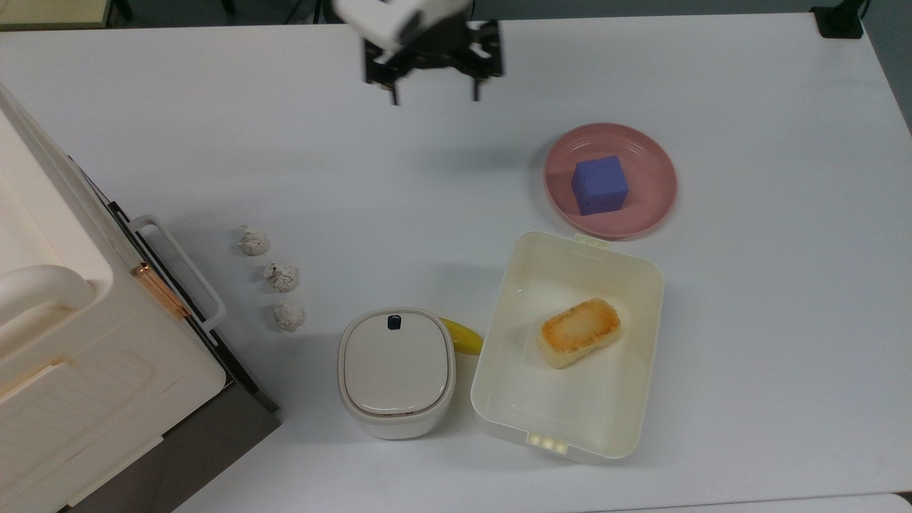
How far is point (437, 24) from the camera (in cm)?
58.1
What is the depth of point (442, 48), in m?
0.612
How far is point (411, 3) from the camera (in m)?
0.528
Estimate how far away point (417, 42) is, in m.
0.601
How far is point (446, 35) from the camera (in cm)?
59.9
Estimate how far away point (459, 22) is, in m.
0.599
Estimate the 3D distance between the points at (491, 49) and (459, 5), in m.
0.078
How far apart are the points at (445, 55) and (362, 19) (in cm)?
13.2
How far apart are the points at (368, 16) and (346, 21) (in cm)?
2.7
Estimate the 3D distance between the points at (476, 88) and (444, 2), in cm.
16.7
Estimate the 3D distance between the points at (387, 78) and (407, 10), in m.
0.160
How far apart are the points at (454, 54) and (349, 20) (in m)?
0.145
